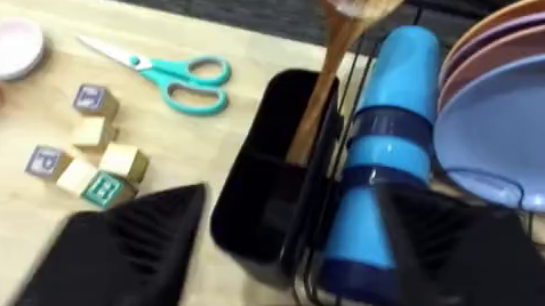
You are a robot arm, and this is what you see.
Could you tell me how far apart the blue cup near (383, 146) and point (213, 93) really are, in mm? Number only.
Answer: 208
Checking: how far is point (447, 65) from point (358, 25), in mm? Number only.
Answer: 103
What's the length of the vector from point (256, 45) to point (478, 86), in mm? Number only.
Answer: 263
